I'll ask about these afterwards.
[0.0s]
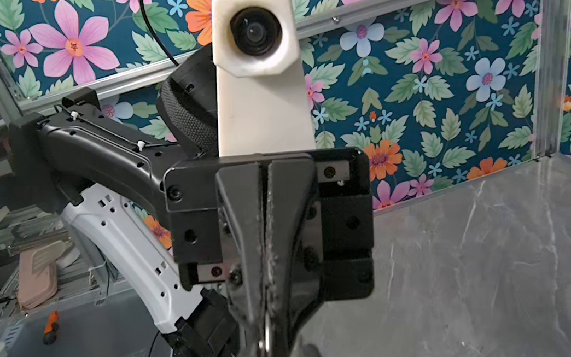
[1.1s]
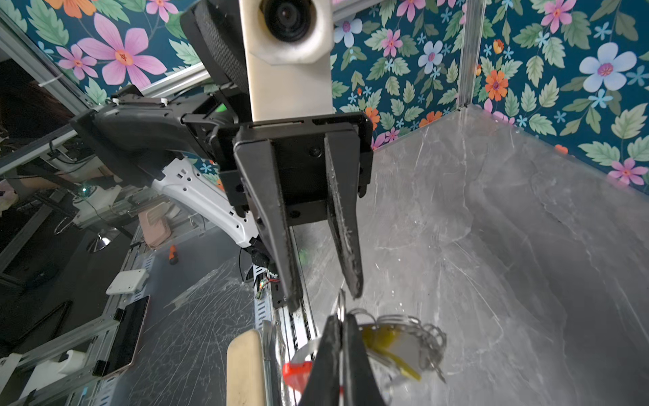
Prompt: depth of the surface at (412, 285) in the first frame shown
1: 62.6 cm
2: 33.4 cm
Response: 1

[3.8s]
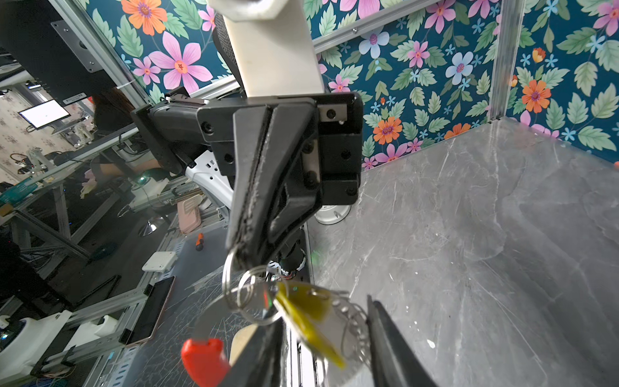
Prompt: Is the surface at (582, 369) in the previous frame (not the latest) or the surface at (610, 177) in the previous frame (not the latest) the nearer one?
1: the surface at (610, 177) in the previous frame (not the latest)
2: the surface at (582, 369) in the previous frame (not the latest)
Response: 2

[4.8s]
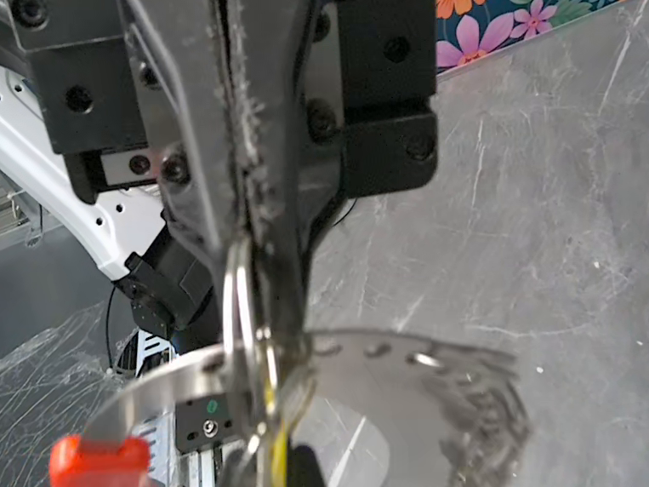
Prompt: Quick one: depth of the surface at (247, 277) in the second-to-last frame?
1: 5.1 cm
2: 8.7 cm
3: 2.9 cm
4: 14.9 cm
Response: 2

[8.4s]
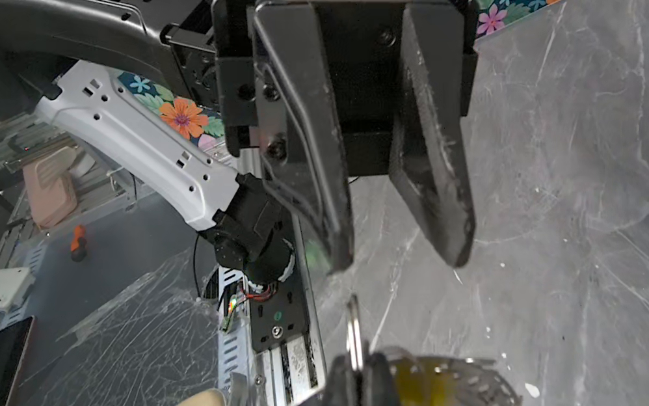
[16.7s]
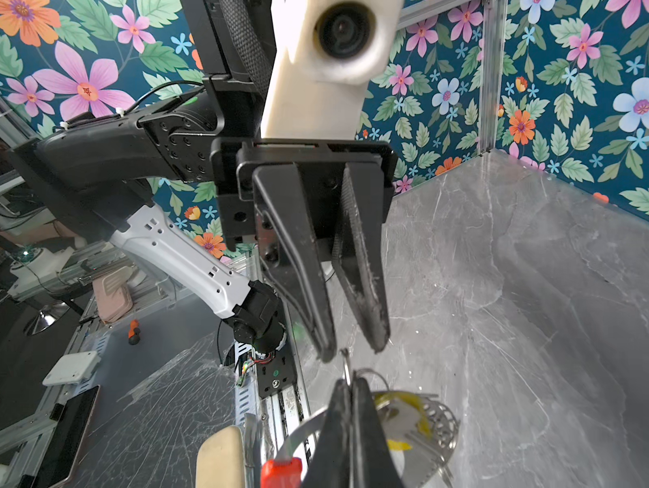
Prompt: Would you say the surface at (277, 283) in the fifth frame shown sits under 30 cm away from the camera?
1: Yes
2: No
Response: 2

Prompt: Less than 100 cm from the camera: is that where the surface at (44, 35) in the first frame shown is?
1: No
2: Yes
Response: 2

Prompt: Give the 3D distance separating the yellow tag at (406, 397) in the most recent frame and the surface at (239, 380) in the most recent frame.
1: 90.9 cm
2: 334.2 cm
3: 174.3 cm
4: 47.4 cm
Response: 4

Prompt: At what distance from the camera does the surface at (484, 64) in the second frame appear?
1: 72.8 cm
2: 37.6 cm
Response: 1

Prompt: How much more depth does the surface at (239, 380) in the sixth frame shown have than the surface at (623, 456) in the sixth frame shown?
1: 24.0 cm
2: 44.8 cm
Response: 1

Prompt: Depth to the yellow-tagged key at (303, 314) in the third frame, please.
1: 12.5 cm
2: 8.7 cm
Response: 2

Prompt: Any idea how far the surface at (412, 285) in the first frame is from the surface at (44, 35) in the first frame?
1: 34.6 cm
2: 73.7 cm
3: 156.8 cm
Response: 2

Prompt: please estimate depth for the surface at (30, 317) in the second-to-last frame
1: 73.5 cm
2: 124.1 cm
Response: 1

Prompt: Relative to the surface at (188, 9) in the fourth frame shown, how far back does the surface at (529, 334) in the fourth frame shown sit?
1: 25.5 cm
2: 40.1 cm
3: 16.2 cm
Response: 2

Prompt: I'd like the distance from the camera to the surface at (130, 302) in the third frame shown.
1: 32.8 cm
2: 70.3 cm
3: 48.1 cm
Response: 2

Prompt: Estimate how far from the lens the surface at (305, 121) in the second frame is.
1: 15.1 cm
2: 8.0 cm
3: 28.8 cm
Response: 1

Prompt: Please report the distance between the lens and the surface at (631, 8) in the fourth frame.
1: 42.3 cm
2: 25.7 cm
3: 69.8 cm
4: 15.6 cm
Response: 3

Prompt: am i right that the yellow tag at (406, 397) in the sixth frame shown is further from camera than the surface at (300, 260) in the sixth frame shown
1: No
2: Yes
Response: 2

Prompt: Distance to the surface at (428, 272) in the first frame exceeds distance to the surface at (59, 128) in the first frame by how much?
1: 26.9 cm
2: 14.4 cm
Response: 1

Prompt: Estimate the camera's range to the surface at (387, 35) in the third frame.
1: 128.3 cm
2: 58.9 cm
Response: 2

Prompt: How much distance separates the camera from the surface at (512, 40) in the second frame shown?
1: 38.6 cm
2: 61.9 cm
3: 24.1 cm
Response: 2

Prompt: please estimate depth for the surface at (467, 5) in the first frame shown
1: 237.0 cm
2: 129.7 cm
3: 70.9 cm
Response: 3

